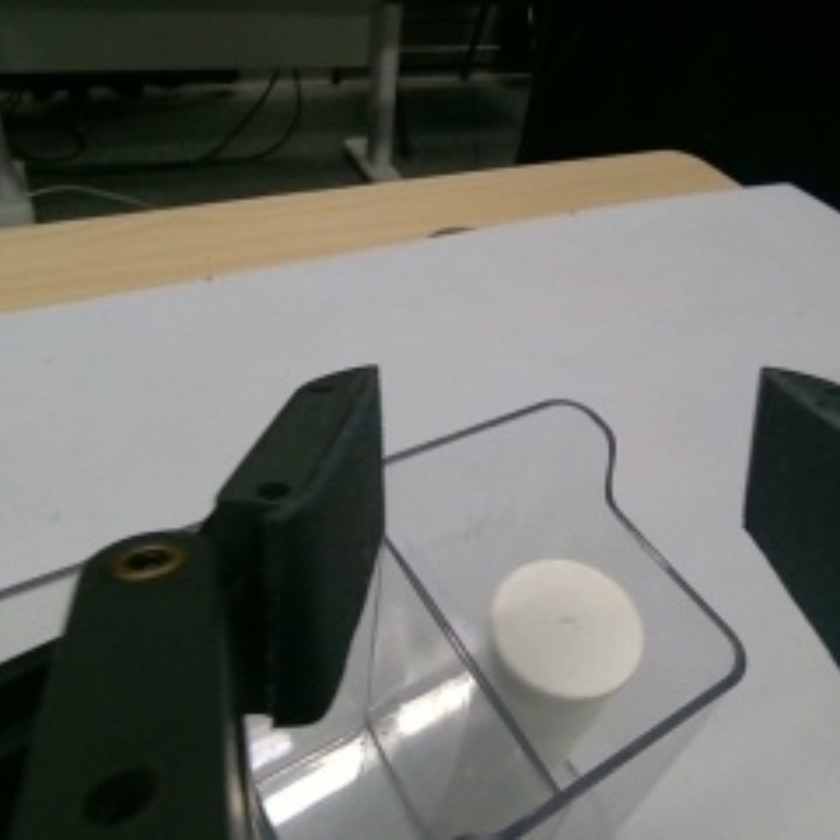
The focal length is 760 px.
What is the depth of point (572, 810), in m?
0.12
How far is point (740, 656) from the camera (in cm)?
13.5
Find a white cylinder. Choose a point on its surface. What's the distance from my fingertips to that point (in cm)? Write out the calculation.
Where the fingertips would meet: pixel (586, 433), depth ≈ 11.2 cm
White cylinder: pixel (568, 635), depth ≈ 13.4 cm
Ahead = object depth - fingertip depth = 13.4 - 11.2 = 2.2 cm
Right of the fingertips ≈ -0.1 cm
Down from the fingertips ≈ 3.6 cm
Distance = √(ahead² + right² + down²) = √(2.2² + (-0.1)² + 3.6²) = 4.2 cm
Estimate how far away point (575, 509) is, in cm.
15.8
